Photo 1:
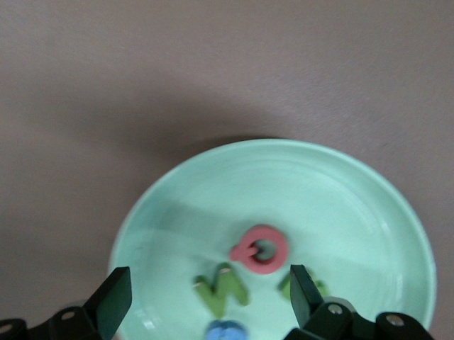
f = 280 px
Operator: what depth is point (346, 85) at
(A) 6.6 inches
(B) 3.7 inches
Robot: (A) 6.6 inches
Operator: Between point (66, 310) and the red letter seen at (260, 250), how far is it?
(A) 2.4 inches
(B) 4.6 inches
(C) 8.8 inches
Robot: (B) 4.6 inches
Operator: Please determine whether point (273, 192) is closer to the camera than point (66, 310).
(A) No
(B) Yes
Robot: (A) No
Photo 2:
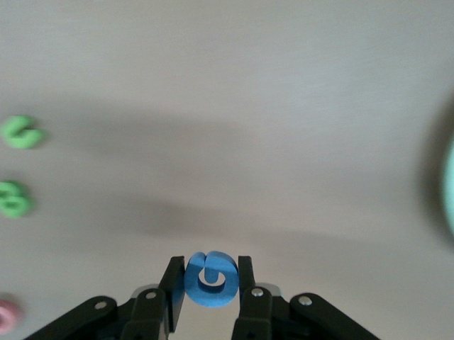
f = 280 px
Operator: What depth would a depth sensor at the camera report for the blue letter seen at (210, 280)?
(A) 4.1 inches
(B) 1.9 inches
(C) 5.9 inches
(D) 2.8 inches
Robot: (C) 5.9 inches
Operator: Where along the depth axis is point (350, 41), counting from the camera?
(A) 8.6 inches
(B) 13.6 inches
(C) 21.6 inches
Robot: (A) 8.6 inches
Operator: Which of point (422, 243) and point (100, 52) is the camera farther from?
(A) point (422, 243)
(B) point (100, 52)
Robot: (A) point (422, 243)
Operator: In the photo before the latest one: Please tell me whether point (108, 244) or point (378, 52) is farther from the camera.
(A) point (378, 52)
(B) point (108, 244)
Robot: (B) point (108, 244)
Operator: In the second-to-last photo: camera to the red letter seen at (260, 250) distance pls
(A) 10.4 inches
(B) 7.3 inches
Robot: (B) 7.3 inches
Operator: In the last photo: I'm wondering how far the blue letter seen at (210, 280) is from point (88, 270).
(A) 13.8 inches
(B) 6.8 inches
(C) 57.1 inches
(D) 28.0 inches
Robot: (B) 6.8 inches
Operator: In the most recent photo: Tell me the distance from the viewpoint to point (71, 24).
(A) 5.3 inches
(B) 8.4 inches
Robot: (B) 8.4 inches
